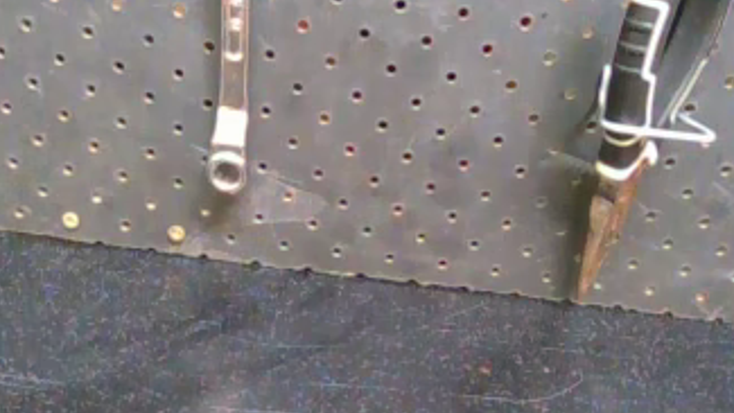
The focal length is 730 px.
From where the picture was taken, the wrench at pixel (229,28) is about 30 cm away.
The camera sees pixel (696,120) at a depth of 33 cm.
Looking through the camera, pixel (450,30) is about 31 cm away.
Seen from the camera, pixel (430,68) lies at a depth of 32 cm.
The distance from the camera to pixel (405,163) is 34 cm.
Along the camera's viewing axis, pixel (409,355) is 32 cm out.
The distance from the camera to pixel (714,258) comes out to 36 cm.
